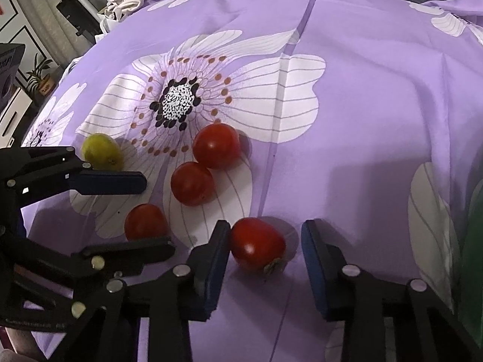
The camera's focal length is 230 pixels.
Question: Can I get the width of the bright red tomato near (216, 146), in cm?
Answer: 3.1cm

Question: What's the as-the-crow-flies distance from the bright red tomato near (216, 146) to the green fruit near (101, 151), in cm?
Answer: 10.3cm

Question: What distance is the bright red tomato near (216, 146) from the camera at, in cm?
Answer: 13.9cm

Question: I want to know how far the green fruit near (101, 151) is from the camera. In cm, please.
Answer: 15.0cm

